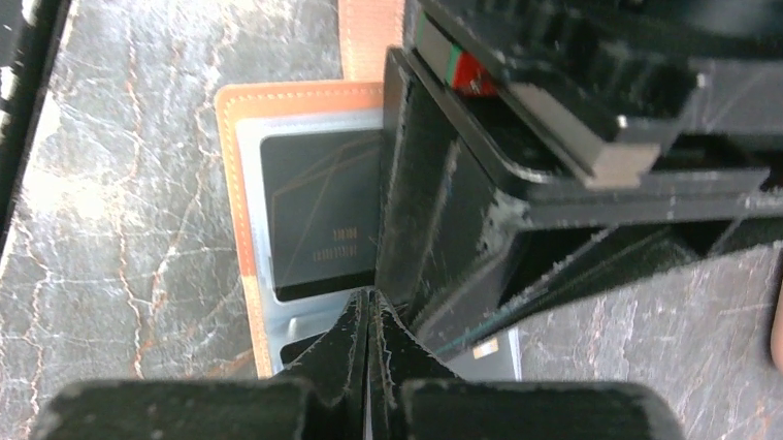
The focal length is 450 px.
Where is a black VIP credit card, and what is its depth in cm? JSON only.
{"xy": [319, 165], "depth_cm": 13.3}
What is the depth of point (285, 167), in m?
0.130
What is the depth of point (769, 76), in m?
0.062
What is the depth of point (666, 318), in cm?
22.7
